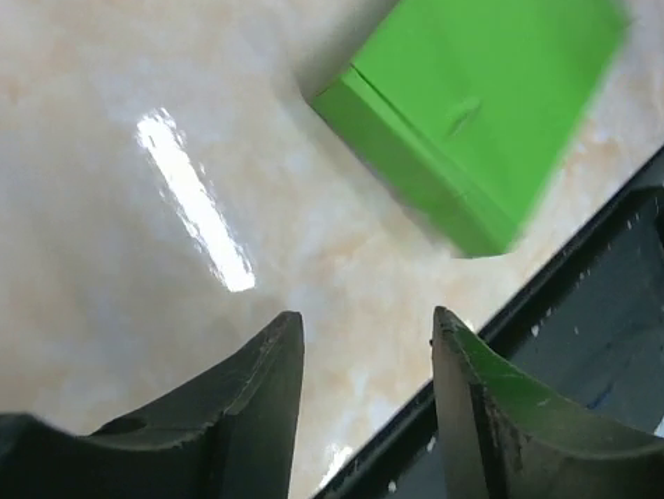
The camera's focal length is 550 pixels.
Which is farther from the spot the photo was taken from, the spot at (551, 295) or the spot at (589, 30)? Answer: I think the spot at (551, 295).
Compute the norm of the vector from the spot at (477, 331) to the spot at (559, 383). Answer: The distance is about 6.1 cm.
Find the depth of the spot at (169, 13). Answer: 15.5 cm from the camera.
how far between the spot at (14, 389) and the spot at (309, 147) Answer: Close to 10.7 cm.
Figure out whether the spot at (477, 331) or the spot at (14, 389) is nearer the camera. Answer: It looks like the spot at (14, 389) is nearer.
